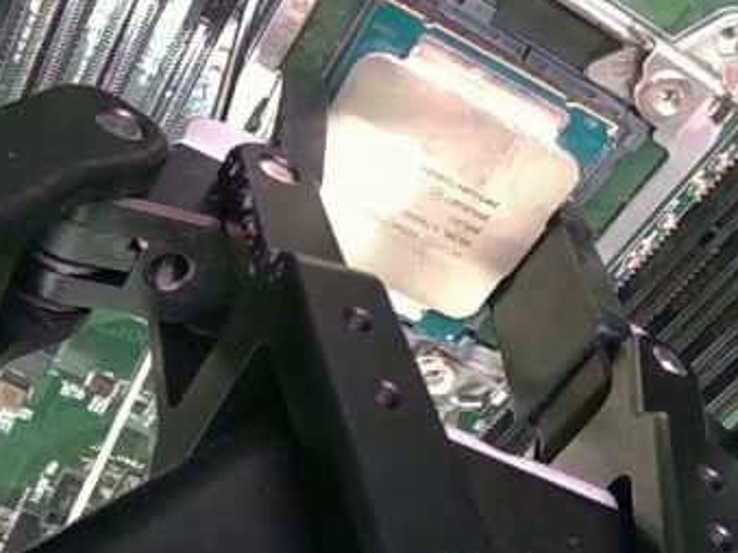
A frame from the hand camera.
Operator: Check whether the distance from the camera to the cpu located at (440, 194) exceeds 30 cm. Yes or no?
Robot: No.
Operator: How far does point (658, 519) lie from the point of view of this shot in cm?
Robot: 8.6
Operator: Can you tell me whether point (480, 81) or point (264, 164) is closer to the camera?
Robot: point (264, 164)
